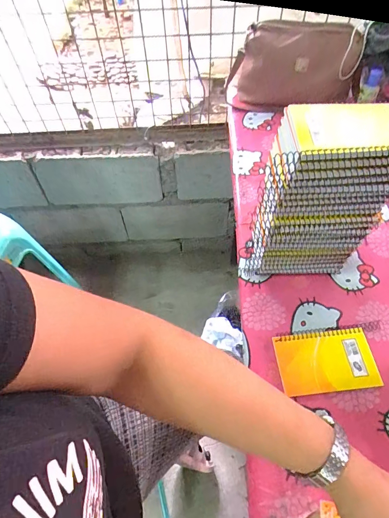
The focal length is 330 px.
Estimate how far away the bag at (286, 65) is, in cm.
75.6
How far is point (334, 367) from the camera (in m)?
0.459
